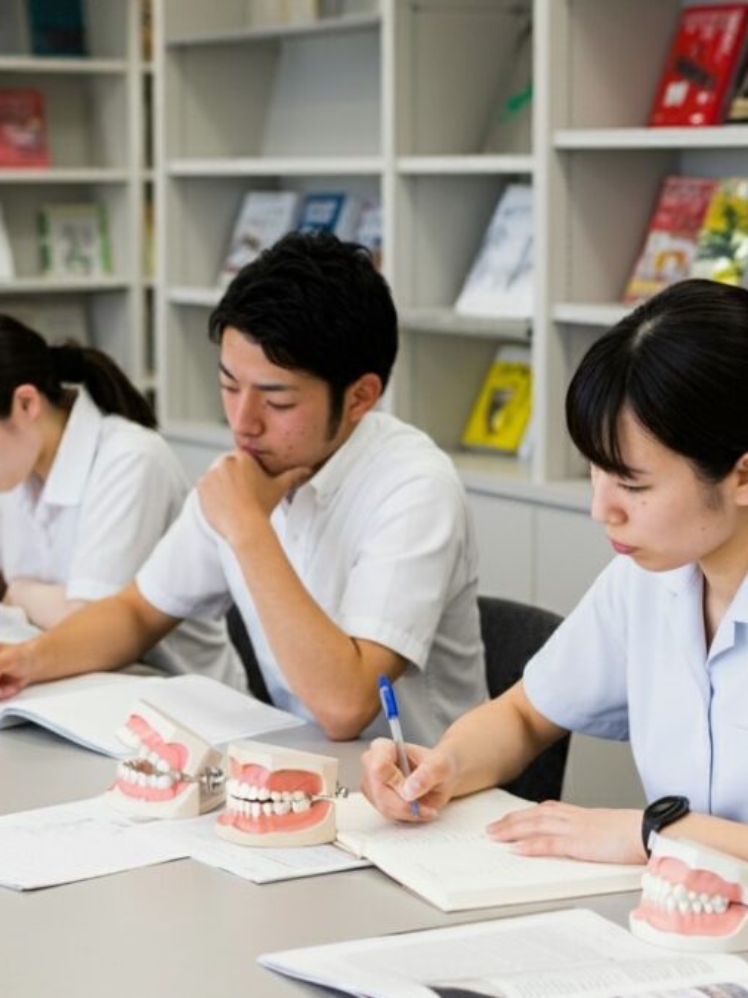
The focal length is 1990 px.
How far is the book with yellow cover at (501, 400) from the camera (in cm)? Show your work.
Opposite edges: (523, 347), (488, 452)
Physical span ~ 24.5 cm
Span in pixels = sqrt((523 - 488)**2 + (452 - 347)**2) = 111 px
Distance = focal length * physical span / span in pixels = 1990 * 24.5 / 111 = 439.2 cm
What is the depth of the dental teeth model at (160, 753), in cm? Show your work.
Opposite edges: (148, 703), (148, 818)
Physical span ~ 11.0 cm
Span in pixels = 818 - 703 = 115 px
Distance = focal length * physical span / span in pixels = 1990 * 11.0 / 115 = 190.3 cm
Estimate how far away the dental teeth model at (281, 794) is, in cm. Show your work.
Opposite edges: (224, 793), (344, 793)
Physical span ~ 10.8 cm
Span in pixels = 344 - 224 = 120 px
Distance = focal length * physical span / span in pixels = 1990 * 10.8 / 120 = 179.1 cm
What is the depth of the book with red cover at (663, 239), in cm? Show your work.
Opposite edges: (686, 176), (640, 302)
Physical span ~ 26.2 cm
Span in pixels = sqrt((686 - 640)**2 + (302 - 176)**2) = 134 px
Distance = focal length * physical span / span in pixels = 1990 * 26.2 / 134 = 389.1 cm
